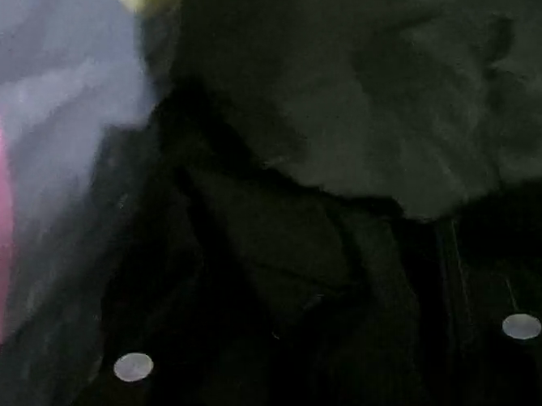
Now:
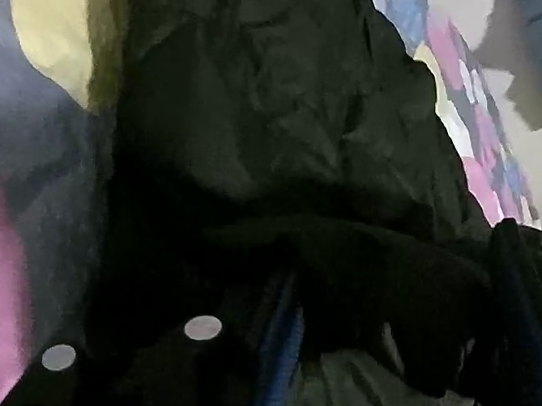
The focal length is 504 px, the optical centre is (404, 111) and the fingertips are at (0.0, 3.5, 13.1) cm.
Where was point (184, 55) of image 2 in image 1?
out of view
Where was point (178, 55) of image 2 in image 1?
out of view
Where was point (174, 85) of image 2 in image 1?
out of view
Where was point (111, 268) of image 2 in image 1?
[153, 222]
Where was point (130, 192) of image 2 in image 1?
[193, 116]
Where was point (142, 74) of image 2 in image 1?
out of view
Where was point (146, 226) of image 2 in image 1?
[210, 163]
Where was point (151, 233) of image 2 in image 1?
[217, 173]
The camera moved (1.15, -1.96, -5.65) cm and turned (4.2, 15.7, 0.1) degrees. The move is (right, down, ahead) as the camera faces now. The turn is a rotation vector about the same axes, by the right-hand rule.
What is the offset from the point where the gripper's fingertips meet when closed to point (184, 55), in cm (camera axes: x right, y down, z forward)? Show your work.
In image 1: out of view, so can't triangulate
Estimated depth ≈ 16.9 cm
Right of the camera ≈ -8.0 cm
Down from the camera ≈ -2.0 cm
From the fingertips = (right, down, depth) - fingertips = (-8.0, -2.0, 16.9) - (0.0, 3.5, 13.1) = (-8.0, -5.5, 3.8) cm
Is that point where the fingertips would close? no
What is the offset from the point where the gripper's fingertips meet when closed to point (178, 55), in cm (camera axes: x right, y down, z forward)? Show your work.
In image 1: out of view, so can't triangulate
Estimated depth ≈ 16.8 cm
Right of the camera ≈ -8.1 cm
Down from the camera ≈ -2.0 cm
From the fingertips = (right, down, depth) - fingertips = (-8.1, -2.0, 16.8) - (0.0, 3.5, 13.1) = (-8.1, -5.5, 3.7) cm
Is that point where the fingertips would close? no
